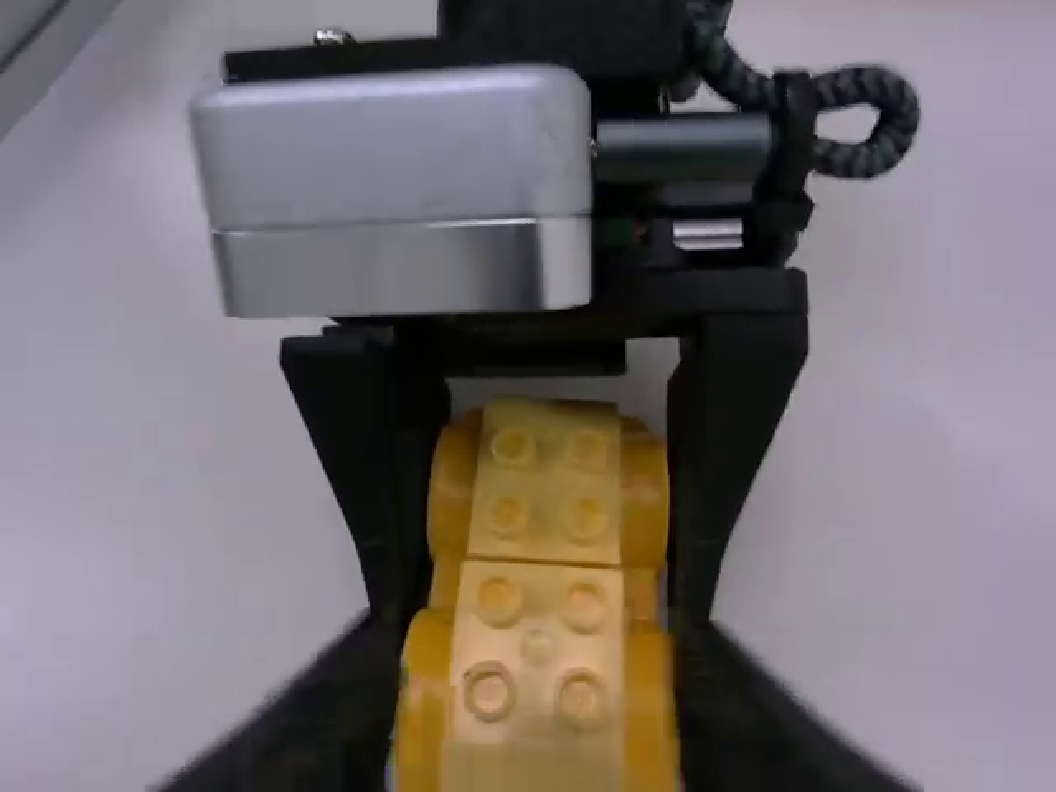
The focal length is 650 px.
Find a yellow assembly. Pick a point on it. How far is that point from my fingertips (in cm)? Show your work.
Where the fingertips would meet: pixel (534, 641), depth ≈ 9.5 cm
Yellow assembly: pixel (537, 652), depth ≈ 11.3 cm
Ahead = object depth - fingertip depth = 11.3 - 9.5 = 1.8 cm
Right of the fingertips ≈ 0.1 cm
Down from the fingertips ≈ 0.9 cm
Straight-line distance = √(ahead² + right² + down²) = √(1.8² + 0.1² + 0.9²) = 2.0 cm
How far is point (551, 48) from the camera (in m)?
0.10
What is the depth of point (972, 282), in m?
0.22
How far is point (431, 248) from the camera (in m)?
0.08
